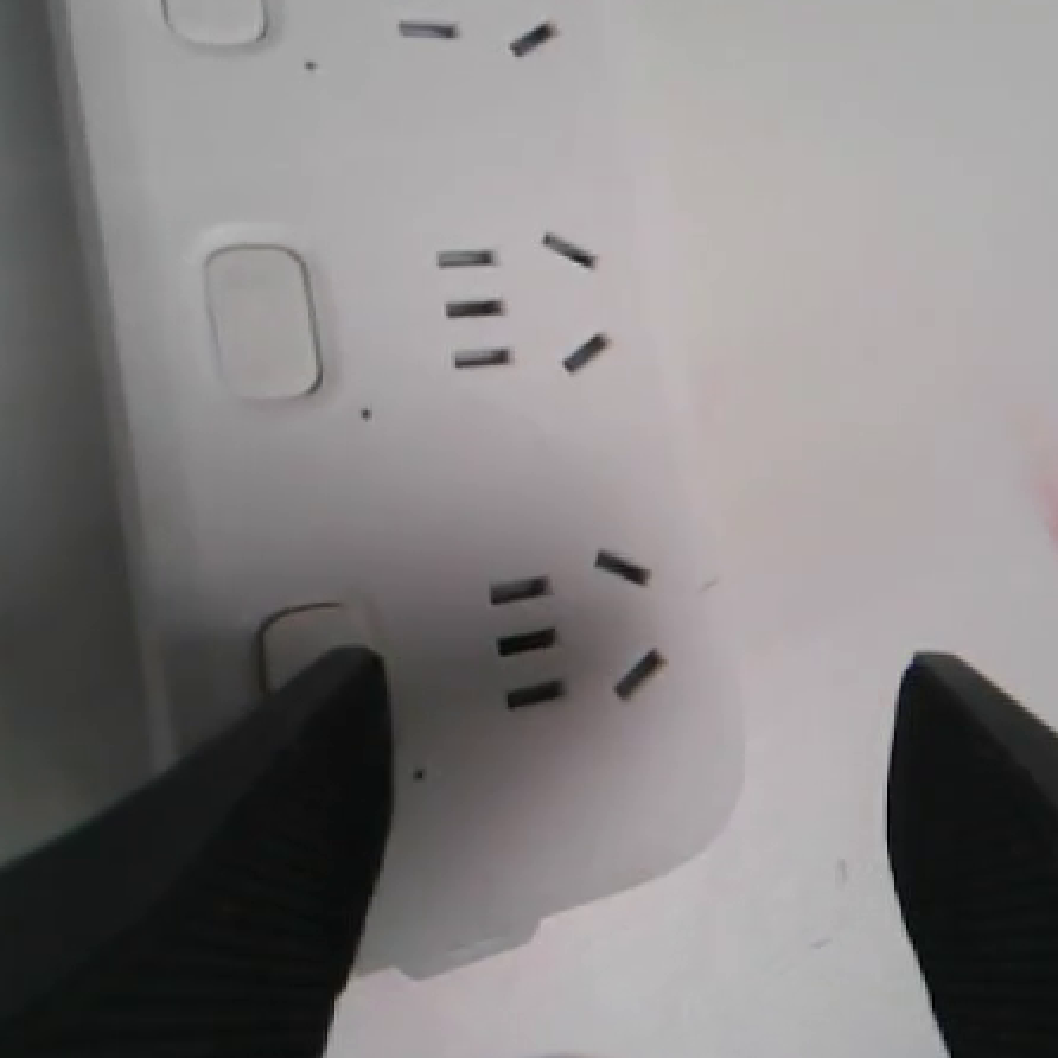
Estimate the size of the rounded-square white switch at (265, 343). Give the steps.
Physical size ≈ 1.7 cm
Edge pixels: (254, 247), (272, 398)
Size in pixels = √((272 - 254)² + (398 - 247)²) = 152 px
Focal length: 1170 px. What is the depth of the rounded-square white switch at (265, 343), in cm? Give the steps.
Depth = focal length × physical size / size in pixels = 1170 × 1.7 / 152 = 13.1 cm
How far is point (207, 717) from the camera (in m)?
0.124
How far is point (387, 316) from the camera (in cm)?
13.8
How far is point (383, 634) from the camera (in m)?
0.132
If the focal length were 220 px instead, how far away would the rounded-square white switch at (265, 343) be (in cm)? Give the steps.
Depth = focal length × physical size / size in pixels = 220 × 1.7 / 152 = 2.5 cm
